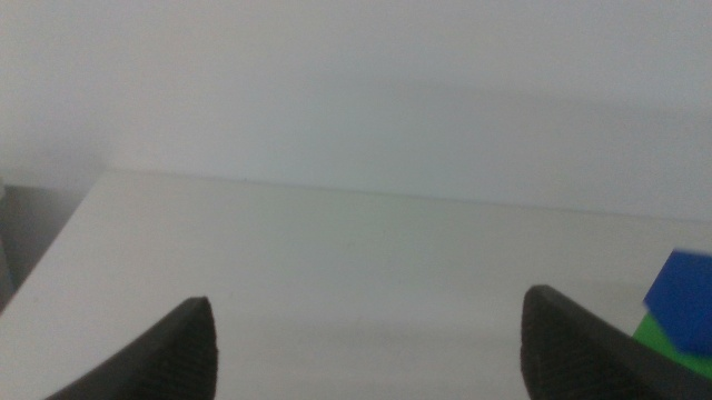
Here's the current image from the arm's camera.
<question>What is the depth value of the blue cube near 680,299? A rough figure will do.</question>
<answer>Approx. 33cm</answer>
<question>Hand frame: the green cube near 668,336's up/down offset from the tool axis? A rough figure will do.</question>
<answer>Down: 12cm</answer>
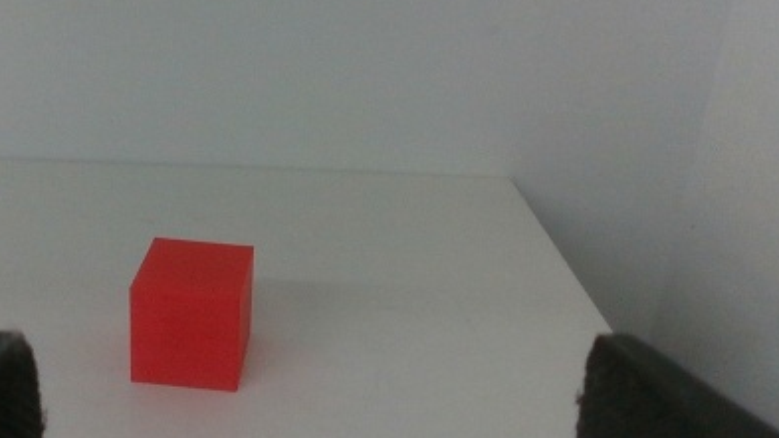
<question>What is the depth value of the red cube? A rough figure will do.</question>
<answer>Approx. 41cm</answer>
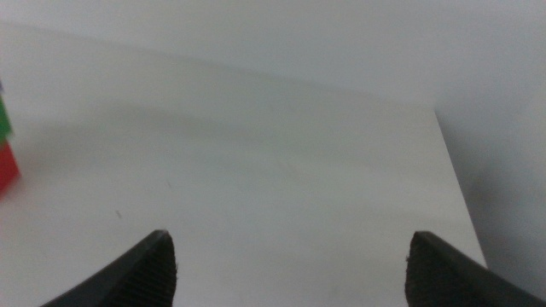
<question>What is the depth value of the red cube near 7,169? A rough figure will do.</question>
<answer>Approx. 36cm</answer>
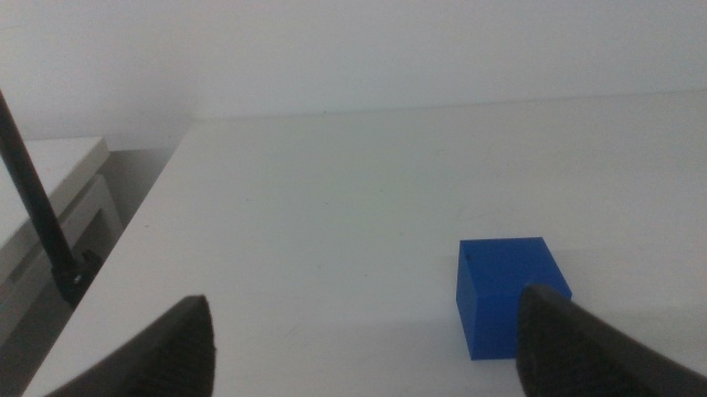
<question>What is the depth value of the blue cube near 508,292? A rough figure will do.</question>
<answer>Approx. 27cm</answer>
